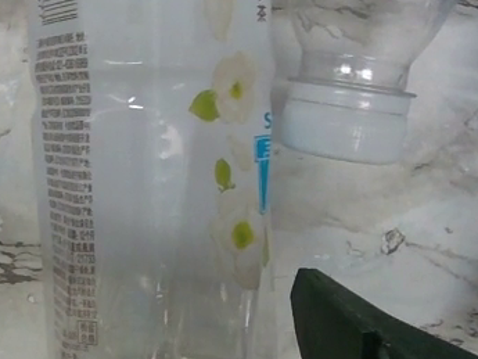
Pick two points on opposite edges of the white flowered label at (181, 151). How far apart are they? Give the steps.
Physical size ≈ 5.8 cm
Opposite edges: (37, 157), (270, 148)
Apparent size = √((270 - 37)² + (157 - 148)²) = 233 px
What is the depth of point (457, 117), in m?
0.186
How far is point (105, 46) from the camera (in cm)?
13.1
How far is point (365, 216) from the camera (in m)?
0.194
